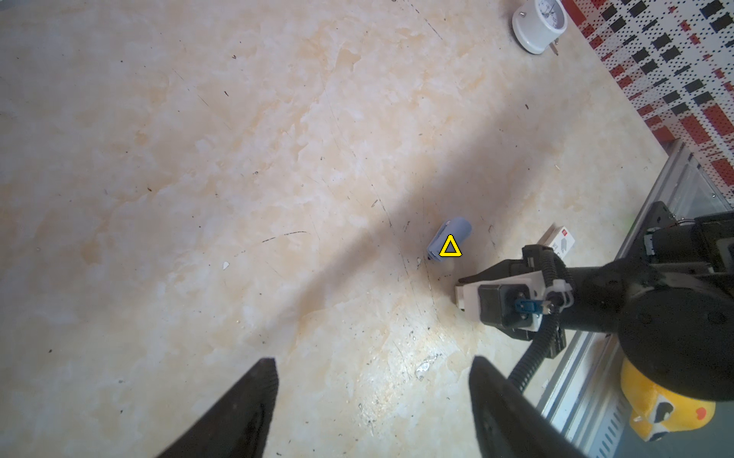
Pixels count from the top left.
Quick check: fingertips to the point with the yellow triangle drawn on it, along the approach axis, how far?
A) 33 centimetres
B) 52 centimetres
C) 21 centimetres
C)
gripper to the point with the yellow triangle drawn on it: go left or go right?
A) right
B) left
A)
